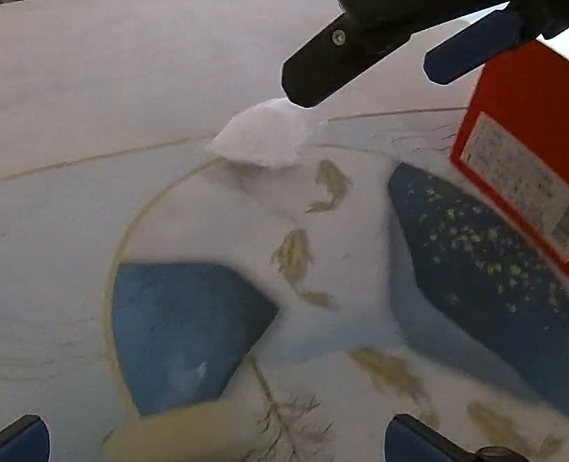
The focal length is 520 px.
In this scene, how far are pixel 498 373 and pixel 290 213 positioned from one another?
13.1 centimetres

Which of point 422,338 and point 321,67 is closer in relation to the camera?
point 321,67

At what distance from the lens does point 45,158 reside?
0.273m

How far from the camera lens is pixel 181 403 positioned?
0.183m

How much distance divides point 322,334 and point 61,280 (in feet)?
0.379

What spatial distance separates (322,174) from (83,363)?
0.175 m

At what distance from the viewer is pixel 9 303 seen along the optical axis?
198mm

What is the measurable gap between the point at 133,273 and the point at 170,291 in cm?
1.9

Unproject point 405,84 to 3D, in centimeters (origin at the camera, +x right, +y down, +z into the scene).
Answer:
(10.5, -12.6, 43.0)

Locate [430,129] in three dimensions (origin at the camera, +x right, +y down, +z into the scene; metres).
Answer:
(0.109, -0.077, 0.376)

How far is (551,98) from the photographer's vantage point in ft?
0.873

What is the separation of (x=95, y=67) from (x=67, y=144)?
104mm

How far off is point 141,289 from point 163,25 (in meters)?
0.303

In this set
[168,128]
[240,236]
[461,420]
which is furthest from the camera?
[168,128]

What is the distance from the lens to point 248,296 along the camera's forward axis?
227 mm

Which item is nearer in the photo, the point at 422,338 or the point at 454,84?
the point at 422,338

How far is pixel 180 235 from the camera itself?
9.68 inches

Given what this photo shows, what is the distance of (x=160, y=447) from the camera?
0.494ft

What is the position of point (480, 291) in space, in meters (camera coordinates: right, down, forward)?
(0.103, 0.029, 0.259)

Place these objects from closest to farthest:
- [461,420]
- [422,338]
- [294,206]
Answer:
[461,420]
[422,338]
[294,206]

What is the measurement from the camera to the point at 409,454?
0.119 metres

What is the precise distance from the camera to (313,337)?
0.712 ft

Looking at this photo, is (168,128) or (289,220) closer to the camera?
(289,220)
